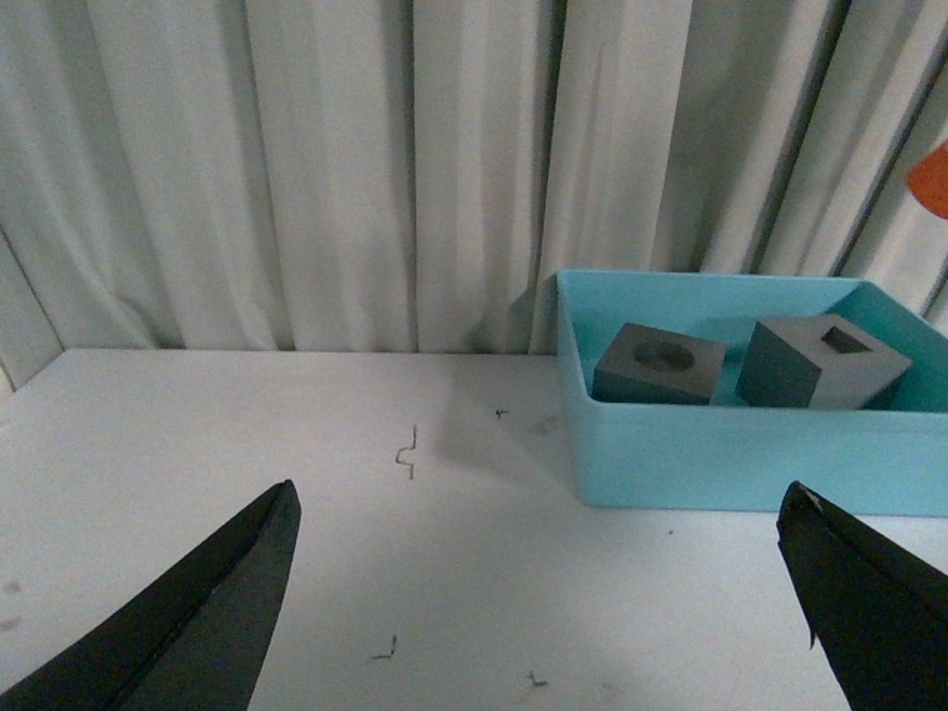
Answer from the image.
With respect to the gripper tips, the lateral displacement of the box at pixel (899,465) is 301 mm right.
Along the gripper's pointing direction, the box at pixel (899,465) lies ahead of the fingertips by 253 mm.
